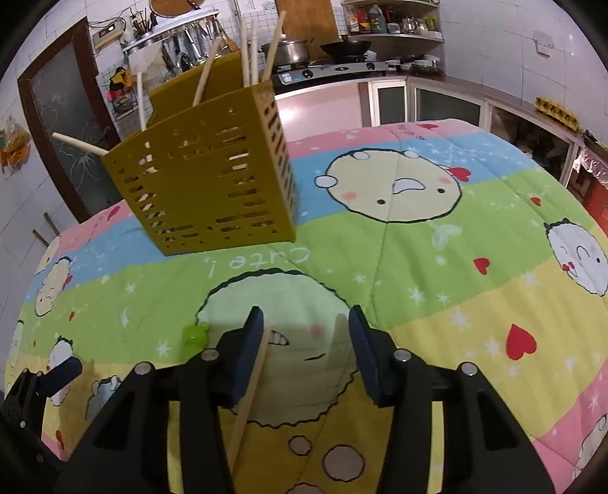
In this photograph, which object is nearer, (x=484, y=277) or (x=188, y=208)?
(x=484, y=277)

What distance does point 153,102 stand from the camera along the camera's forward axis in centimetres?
16.8

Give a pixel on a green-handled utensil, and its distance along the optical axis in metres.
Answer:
[195,334], 0.139 metres

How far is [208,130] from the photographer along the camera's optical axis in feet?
0.435

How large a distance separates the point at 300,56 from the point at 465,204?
1.221m

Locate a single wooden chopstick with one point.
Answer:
[250, 384]

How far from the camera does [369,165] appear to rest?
253 mm

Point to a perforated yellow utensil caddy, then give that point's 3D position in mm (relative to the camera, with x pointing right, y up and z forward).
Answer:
[213, 189], at (-71, 46, 168)

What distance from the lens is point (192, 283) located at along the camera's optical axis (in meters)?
0.185

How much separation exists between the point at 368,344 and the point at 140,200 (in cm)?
21.5

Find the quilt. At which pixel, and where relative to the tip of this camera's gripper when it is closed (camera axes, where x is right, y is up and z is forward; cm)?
(436, 266), offset (9.3, 2.5, 1.9)

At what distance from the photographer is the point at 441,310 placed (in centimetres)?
12.7

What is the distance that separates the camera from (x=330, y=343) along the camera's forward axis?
13.2 centimetres

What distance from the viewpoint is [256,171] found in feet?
0.519

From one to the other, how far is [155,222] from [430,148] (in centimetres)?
33.8

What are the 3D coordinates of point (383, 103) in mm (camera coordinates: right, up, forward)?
(464, 858, 1132)

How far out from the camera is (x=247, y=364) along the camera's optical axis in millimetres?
84

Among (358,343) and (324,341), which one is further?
(324,341)

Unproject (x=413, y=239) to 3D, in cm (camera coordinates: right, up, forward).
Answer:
(8.4, 0.7, 16.9)

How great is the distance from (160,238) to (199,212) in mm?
66

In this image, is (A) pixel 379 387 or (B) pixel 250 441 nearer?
(A) pixel 379 387
